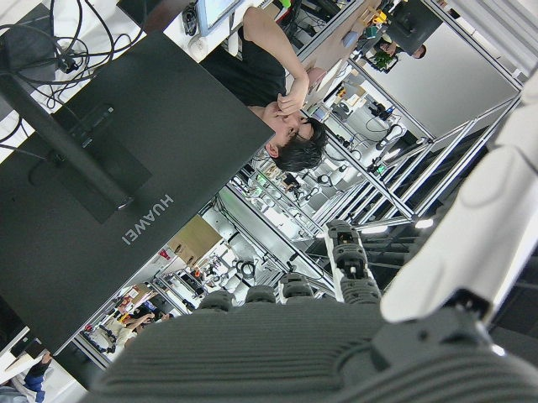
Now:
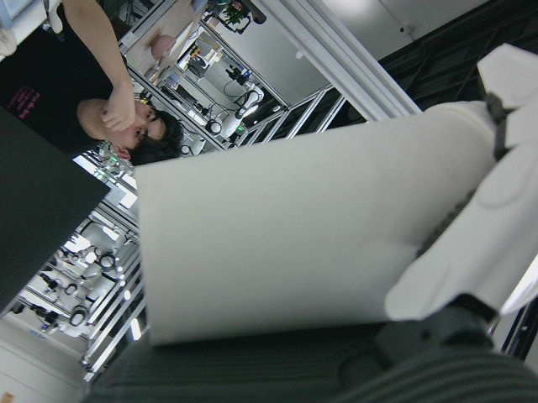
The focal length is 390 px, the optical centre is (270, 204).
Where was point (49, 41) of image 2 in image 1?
[226, 60]
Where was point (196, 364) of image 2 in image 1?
on the gripper
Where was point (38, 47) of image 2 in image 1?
[220, 63]
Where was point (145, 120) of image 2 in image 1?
[298, 122]
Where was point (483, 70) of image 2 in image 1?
out of view
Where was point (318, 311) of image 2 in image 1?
out of view
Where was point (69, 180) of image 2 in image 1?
[246, 122]
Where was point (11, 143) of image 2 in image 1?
[209, 93]
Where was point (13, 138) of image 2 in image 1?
[211, 89]
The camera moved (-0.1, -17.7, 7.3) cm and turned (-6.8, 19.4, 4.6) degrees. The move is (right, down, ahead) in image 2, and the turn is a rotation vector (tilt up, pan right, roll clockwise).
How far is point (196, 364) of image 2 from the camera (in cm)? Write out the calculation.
Same point in image 1: it moves with the camera, so can't triangulate
Depth by eye ≈ 8.9 cm
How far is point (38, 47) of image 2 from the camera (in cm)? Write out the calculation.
Same point in image 1: (220, 63)
Lens distortion: small
Without the rotation = (220, 63) rotated by (6.8, -19.4, -4.6) degrees = (50, -2)
Parallax in y = -2 - 47 = -49 px
Pixels from centre = -2 - 204 = -206 px
Depth = (focal length · move down - pixels from centre · move ahead) / parallax = (390 · (-17.7) - (-206) · 7.3) / (-49) = (-6903 - (-1503.8)) / (-49) = -5399.2 / (-49) = 110.2 cm
